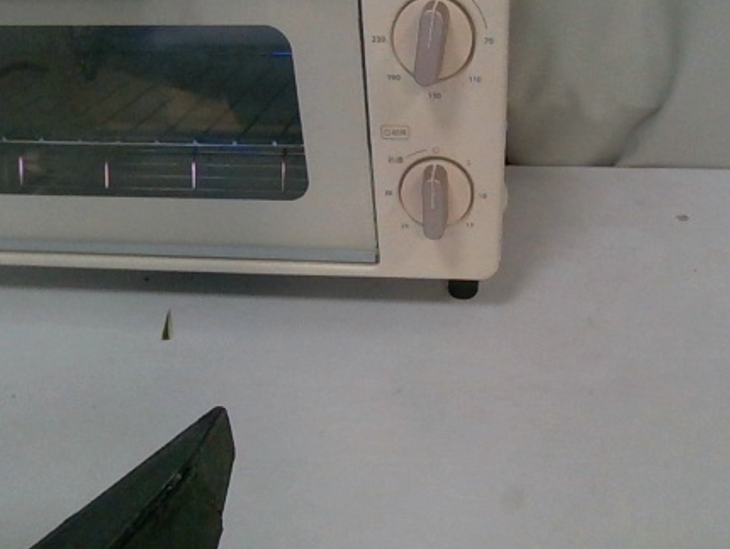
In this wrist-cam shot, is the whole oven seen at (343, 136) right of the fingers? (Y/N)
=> N
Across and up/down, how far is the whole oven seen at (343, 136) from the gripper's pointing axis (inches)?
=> 2.2 inches left; 1.4 inches down
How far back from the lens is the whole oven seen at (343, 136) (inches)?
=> 12.7 inches
